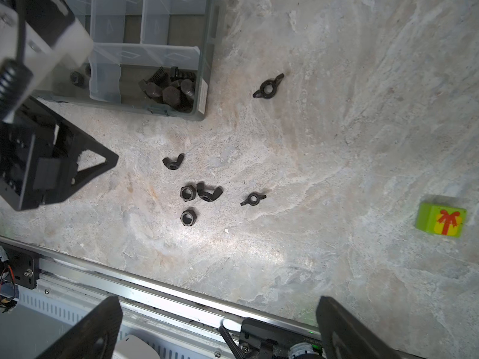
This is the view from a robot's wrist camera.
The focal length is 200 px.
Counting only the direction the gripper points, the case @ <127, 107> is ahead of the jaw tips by 0.232m.
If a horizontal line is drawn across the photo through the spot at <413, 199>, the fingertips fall below it.
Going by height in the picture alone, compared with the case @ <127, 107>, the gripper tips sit lower.
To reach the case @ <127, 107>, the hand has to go left.
